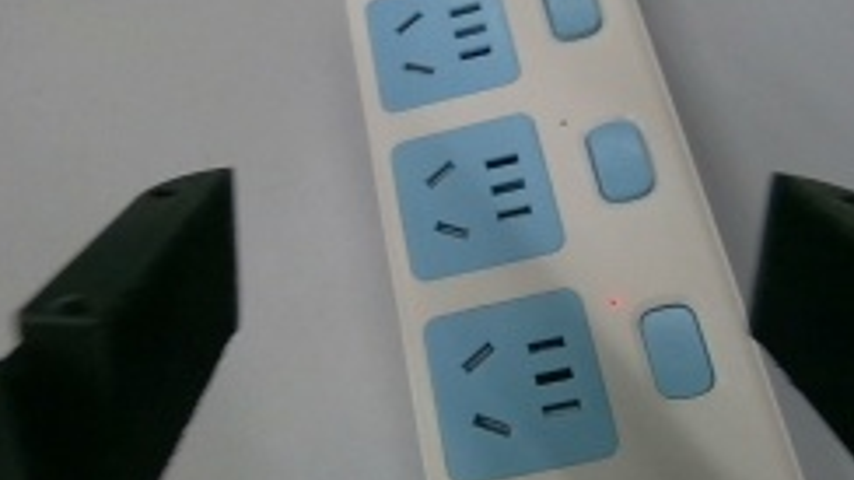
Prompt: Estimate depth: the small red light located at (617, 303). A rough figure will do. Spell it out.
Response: One hundred fifty-six millimetres

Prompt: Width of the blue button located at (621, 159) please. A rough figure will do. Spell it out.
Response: Thirteen millimetres

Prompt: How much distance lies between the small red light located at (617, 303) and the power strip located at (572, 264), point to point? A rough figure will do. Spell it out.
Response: Twelve millimetres

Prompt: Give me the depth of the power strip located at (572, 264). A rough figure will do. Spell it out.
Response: One hundred sixty-one millimetres

